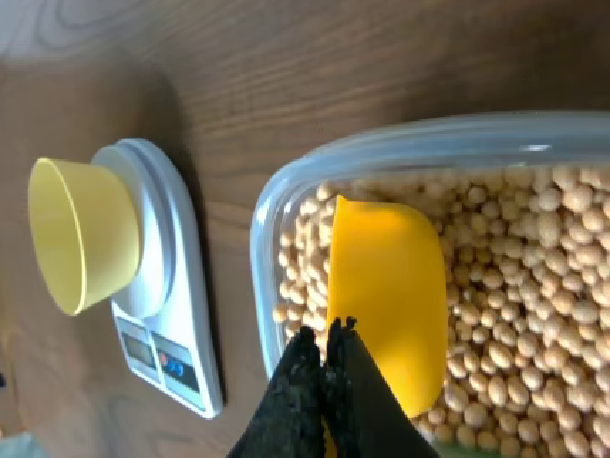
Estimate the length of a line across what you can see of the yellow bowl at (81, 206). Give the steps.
Actual size ~ 10.1 cm
Edge pixels: (75, 162), (95, 301)
Size in the image = sqrt((95 - 75)**2 + (301 - 162)**2) = 140 px
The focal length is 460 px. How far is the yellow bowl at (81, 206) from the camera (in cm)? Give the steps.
Distance from the camera = focal length * actual size / size in the image = 460 * 10.1 / 140 = 33.2 cm
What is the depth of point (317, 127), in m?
0.252
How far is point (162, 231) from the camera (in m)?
0.327
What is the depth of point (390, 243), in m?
0.120
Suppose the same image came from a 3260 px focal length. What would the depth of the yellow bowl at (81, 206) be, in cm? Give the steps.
Distance from the camera = focal length * actual size / size in the image = 3260 * 10.1 / 140 = 235.2 cm
